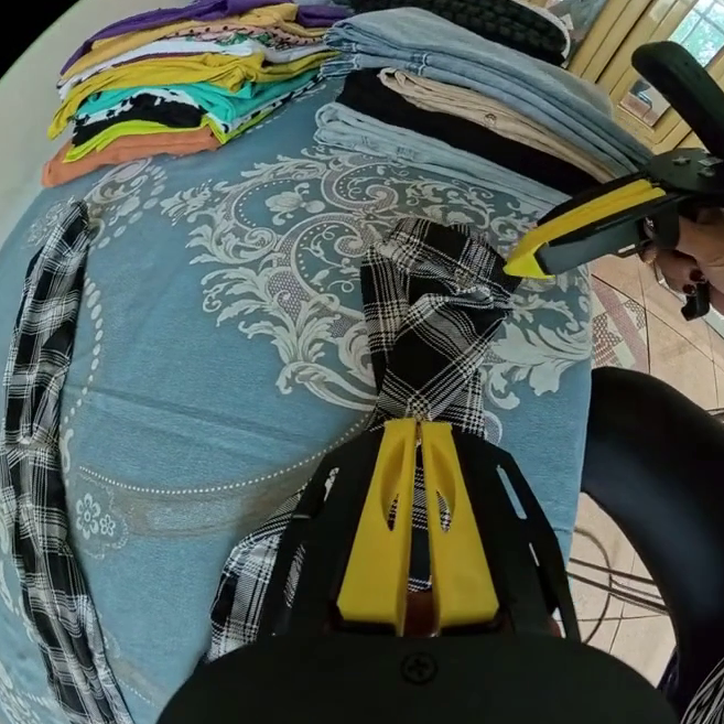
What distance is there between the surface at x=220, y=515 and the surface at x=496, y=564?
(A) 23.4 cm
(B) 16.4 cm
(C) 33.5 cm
(A) 23.4 cm
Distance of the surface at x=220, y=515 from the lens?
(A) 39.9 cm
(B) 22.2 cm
(B) 22.2 cm
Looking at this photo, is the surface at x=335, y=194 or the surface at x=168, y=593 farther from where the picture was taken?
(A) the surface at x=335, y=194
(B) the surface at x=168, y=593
(A) the surface at x=335, y=194
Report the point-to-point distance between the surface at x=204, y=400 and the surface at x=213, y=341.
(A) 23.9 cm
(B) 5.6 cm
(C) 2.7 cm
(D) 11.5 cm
(B) 5.6 cm
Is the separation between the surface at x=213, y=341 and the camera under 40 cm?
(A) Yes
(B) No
(A) Yes
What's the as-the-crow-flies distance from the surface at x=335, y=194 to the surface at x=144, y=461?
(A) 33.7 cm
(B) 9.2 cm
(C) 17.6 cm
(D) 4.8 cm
(A) 33.7 cm
